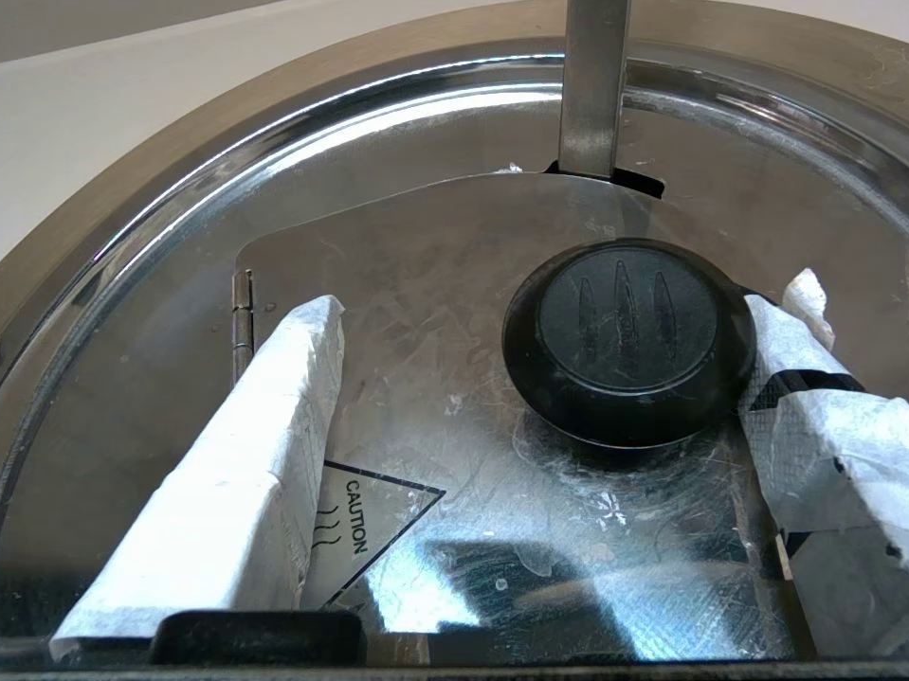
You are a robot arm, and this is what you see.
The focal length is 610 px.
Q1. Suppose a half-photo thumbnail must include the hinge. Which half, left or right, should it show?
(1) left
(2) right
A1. (1)

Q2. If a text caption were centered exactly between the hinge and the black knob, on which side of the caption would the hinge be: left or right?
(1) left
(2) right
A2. (1)

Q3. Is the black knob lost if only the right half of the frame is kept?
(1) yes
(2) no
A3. (2)

